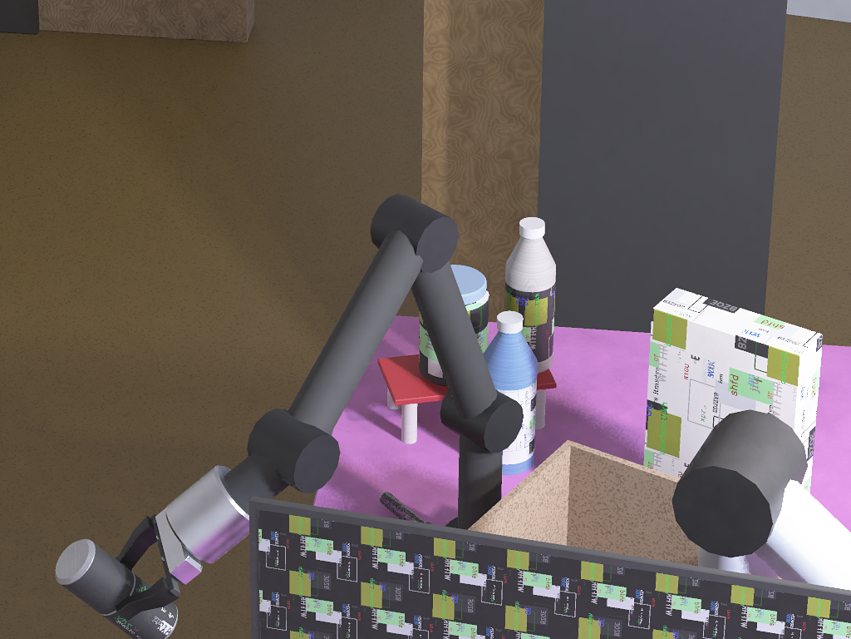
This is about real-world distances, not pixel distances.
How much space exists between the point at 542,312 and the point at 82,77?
8.984 feet

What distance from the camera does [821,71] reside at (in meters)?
6.70

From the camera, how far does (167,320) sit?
5851mm

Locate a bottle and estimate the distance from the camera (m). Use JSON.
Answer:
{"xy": [533, 289], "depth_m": 4.040}

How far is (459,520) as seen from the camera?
384.4cm

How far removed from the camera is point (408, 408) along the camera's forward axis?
4.05 m

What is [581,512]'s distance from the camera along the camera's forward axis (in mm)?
3803

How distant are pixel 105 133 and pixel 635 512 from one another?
9.389 ft

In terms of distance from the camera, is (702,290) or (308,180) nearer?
(702,290)

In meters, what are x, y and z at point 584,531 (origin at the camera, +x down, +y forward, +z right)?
(0.235, 3.812, 0.177)

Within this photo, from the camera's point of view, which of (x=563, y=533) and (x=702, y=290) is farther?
(x=702, y=290)

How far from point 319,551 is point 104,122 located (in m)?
3.40

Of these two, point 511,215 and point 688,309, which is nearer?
point 688,309

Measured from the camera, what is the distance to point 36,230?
611.5cm

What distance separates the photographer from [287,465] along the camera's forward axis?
3.36m

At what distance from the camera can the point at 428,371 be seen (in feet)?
13.35

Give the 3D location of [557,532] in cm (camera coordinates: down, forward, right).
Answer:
(23.7, 380.4, 14.6)

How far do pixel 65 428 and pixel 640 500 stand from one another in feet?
6.51
